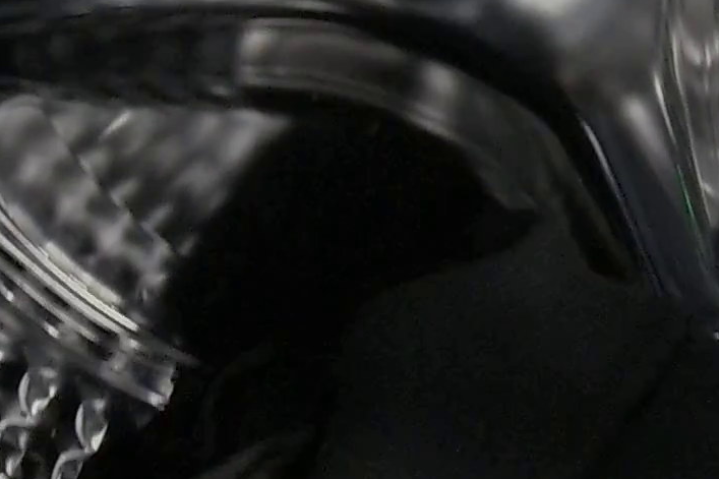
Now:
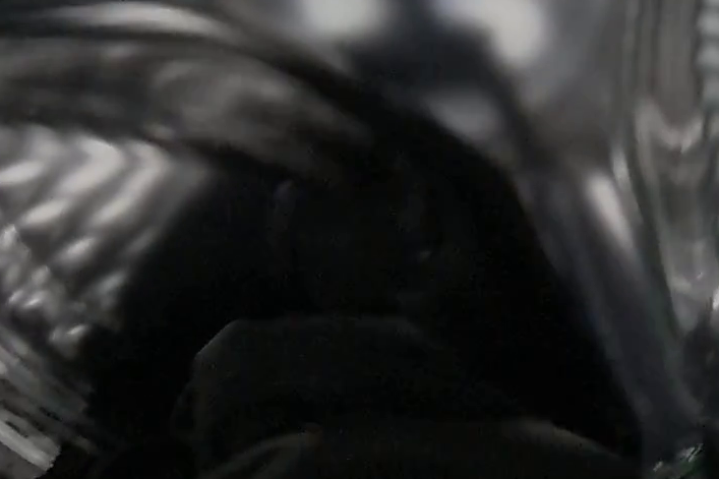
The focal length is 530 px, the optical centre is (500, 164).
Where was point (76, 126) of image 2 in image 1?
[176, 104]
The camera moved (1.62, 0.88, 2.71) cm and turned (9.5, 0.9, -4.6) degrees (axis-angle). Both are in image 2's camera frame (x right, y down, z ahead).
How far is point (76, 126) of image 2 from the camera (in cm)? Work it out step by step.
Same point in image 1: (176, 104)
Lens distortion: too large to triangulate
Depth by eye ≈ 12.8 cm
